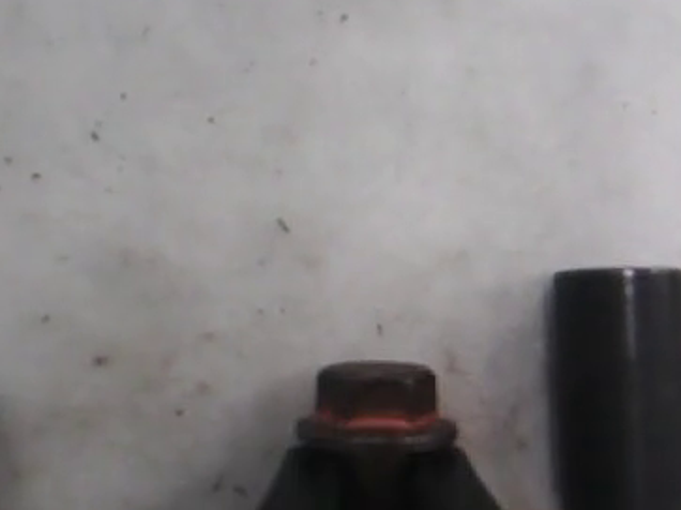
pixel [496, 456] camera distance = 13cm
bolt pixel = [376, 400]
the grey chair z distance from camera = Not in frame
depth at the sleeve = 12cm
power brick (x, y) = Not visible
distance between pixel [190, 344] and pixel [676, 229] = 7cm
